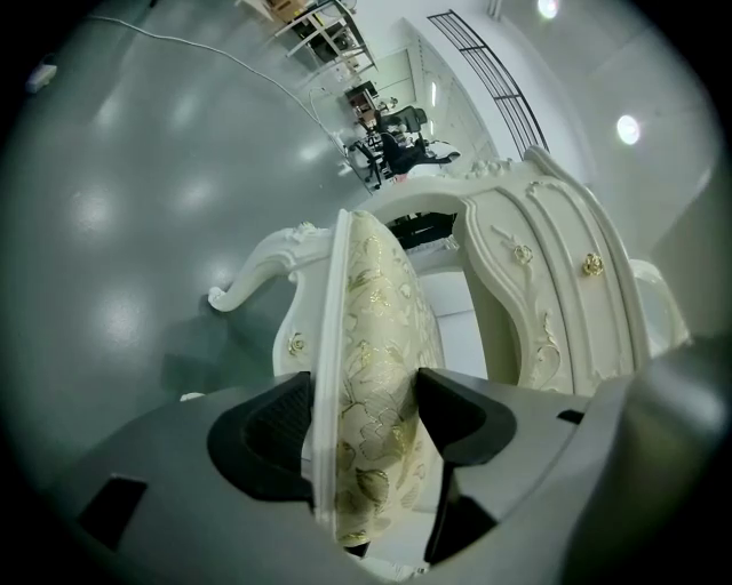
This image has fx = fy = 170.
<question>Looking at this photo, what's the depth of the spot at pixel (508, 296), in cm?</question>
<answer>Estimated at 19.3 cm.</answer>
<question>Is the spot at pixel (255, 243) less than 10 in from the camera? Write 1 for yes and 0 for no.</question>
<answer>0</answer>
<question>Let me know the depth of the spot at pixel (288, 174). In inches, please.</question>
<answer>Close to 26.3 in.</answer>
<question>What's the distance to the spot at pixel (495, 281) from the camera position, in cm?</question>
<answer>The depth is 20.4 cm.</answer>
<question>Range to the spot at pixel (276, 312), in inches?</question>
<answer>It's roughly 19.9 in from the lens.</answer>
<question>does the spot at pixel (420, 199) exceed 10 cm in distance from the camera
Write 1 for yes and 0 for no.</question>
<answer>1</answer>
